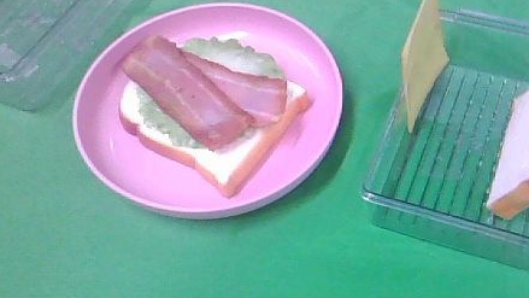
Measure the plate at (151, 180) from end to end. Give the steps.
Physical size ≈ 20.3 cm
Edge pixels: (74, 110), (341, 110)
Size in the image = 341 - 74 = 267 px
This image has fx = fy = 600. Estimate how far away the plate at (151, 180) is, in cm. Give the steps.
Depth = focal length * physical size / size in the image = 600 * 20.3 / 267 = 45.6 cm
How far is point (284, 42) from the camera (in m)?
0.514
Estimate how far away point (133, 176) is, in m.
0.455
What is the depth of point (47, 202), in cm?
45.4
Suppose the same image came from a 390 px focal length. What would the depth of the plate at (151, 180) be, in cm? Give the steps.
Depth = focal length * physical size / size in the image = 390 * 20.3 / 267 = 29.7 cm
